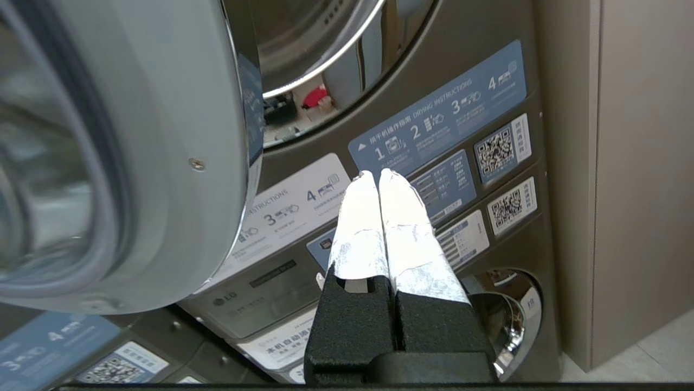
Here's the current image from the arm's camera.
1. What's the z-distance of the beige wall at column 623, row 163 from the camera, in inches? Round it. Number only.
27
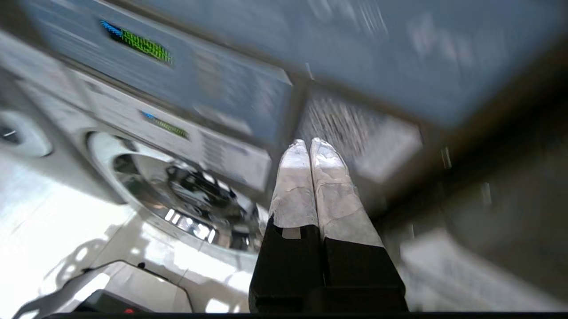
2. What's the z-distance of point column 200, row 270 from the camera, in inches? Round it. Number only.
46
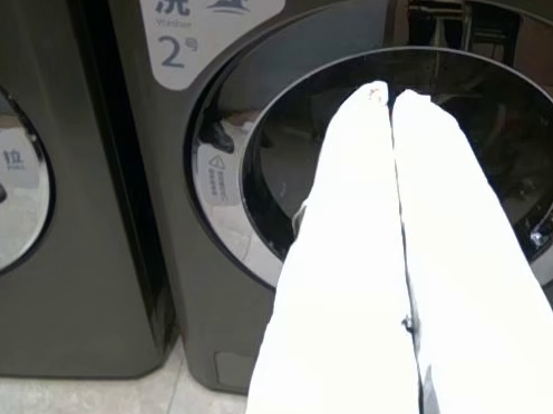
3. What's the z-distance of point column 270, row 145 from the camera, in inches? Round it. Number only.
35
